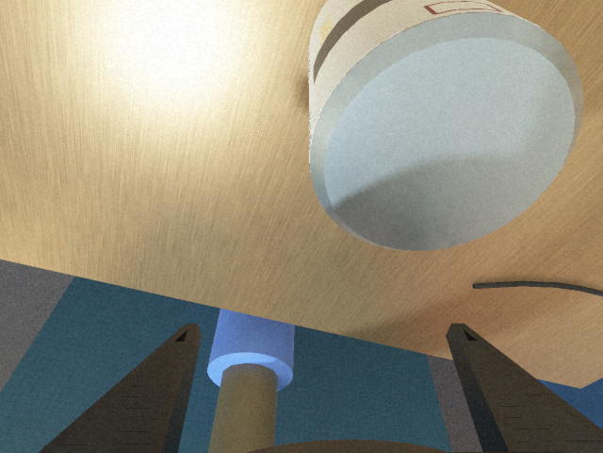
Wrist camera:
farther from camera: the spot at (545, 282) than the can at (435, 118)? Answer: yes
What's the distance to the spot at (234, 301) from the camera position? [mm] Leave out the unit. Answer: 321
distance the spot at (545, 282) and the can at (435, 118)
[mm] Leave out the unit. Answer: 276
